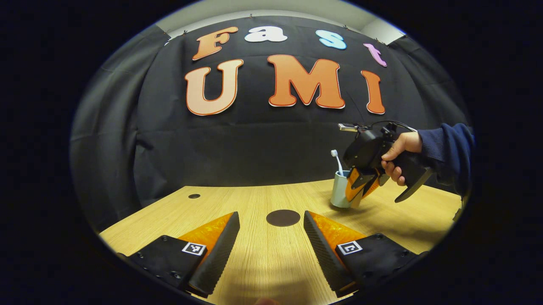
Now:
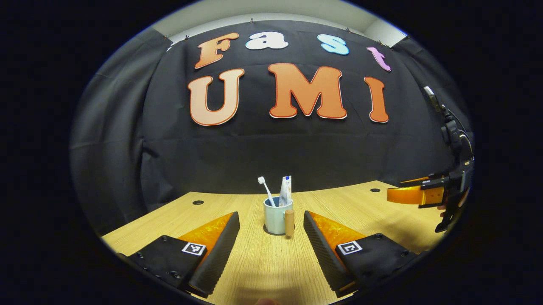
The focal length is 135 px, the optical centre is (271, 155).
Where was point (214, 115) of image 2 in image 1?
[211, 104]
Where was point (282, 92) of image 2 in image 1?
[281, 82]
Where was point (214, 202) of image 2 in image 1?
[210, 195]
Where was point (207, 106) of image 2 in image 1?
[204, 96]
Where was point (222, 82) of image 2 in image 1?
[221, 72]
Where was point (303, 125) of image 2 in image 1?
[303, 114]
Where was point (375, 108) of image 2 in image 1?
[372, 100]
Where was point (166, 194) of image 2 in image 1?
[160, 188]
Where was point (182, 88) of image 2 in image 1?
[179, 79]
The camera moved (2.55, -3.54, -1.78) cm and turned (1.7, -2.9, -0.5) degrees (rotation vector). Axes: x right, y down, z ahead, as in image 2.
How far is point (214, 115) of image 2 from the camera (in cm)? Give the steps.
In image 1: (211, 104)
Lens distortion: too large to triangulate
Depth by eye: about 59.0 cm
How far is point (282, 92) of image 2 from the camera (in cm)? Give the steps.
In image 1: (281, 82)
Lens distortion: too large to triangulate
Depth by eye: about 56.0 cm
